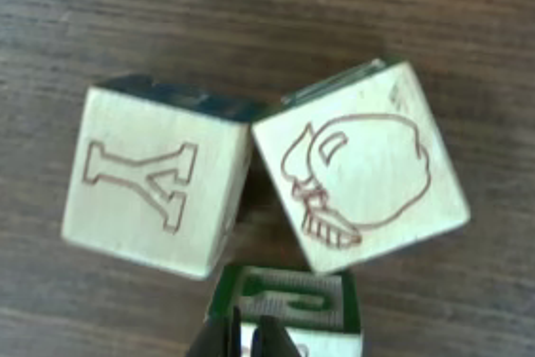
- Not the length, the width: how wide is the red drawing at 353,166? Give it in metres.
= 0.024
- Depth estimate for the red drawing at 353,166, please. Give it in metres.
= 0.106
